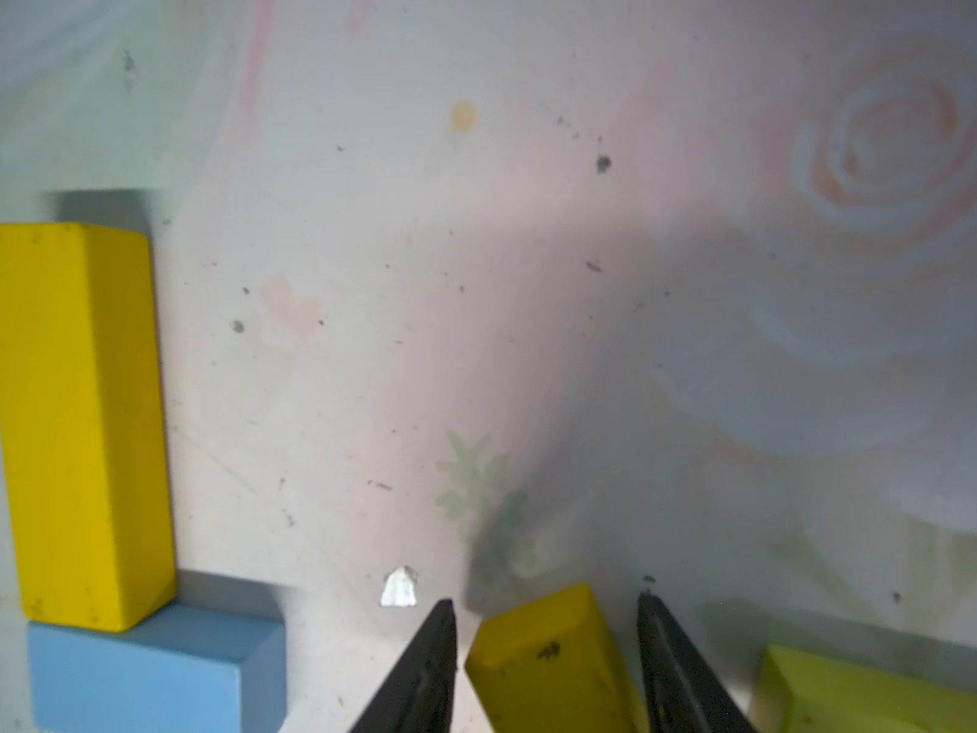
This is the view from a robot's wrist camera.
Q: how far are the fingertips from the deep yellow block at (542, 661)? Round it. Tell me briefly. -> The separation between the fingertips and the deep yellow block at (542, 661) measures 0.01m.
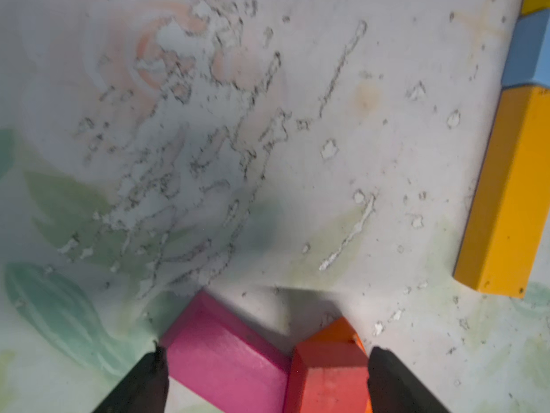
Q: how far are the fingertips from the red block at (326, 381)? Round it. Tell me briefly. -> The separation between the fingertips and the red block at (326, 381) measures 0.04m.
